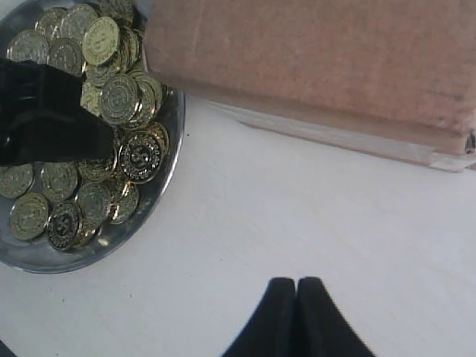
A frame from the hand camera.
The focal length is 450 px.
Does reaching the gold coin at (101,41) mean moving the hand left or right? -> left
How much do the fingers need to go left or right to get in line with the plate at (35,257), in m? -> 0.173 m to the left
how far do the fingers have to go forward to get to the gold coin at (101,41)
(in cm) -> about 23.2 cm
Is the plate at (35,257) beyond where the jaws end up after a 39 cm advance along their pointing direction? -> no
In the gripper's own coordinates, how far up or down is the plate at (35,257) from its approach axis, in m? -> 0.083 m down
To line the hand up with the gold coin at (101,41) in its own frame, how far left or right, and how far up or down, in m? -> 0.129 m to the left, 0.055 m up
